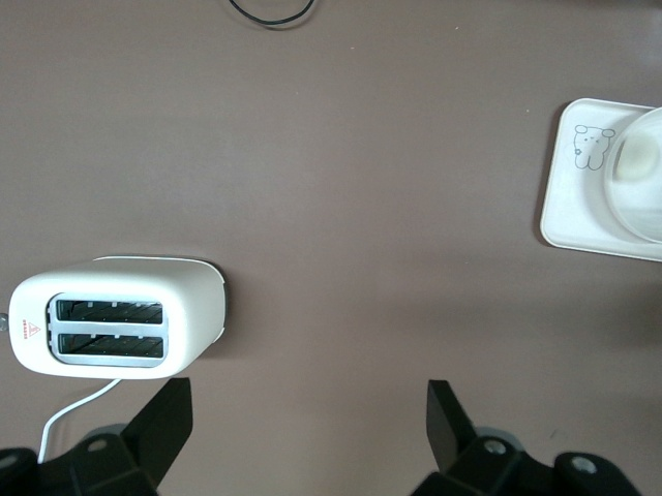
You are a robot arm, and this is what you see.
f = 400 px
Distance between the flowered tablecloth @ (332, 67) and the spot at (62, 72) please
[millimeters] The camera can't see the flowered tablecloth from here.
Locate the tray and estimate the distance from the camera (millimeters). (579, 206), 606mm
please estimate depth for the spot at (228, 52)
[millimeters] 594mm.
